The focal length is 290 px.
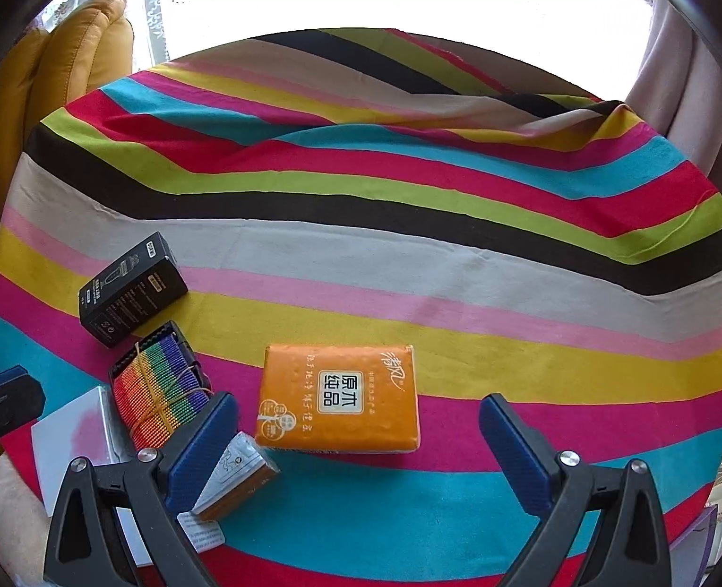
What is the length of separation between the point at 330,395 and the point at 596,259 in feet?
0.984

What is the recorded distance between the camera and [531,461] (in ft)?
0.207

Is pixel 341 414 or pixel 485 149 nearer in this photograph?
pixel 341 414

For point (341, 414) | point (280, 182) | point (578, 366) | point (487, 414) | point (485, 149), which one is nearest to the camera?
point (487, 414)

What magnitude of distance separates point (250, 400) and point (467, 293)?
0.515ft

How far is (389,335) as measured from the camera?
0.174m

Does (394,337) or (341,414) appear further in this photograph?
(394,337)

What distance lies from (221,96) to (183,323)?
1.119 ft

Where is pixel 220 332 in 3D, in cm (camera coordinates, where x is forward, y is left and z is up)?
(17.0, 9.0, -2.4)

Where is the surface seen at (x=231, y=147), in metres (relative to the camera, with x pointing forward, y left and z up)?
(0.314, 0.164, 0.190)

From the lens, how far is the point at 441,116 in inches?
13.44

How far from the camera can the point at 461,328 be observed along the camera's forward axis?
0.179 metres

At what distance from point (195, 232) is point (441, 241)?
214 mm

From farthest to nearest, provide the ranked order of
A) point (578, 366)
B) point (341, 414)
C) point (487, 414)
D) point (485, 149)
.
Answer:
point (485, 149) > point (578, 366) > point (341, 414) > point (487, 414)

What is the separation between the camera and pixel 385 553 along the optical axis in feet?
0.325

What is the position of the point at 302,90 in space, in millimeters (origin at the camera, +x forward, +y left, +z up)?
(345, 84, 299)

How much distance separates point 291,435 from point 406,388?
0.055 m

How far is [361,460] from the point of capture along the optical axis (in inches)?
5.10

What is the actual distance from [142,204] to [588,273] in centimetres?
47.5

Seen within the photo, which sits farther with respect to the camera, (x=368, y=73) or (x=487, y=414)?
(x=368, y=73)

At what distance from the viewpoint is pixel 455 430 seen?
140mm

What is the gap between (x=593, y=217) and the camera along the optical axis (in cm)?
28.2

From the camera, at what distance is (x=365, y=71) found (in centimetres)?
34.5
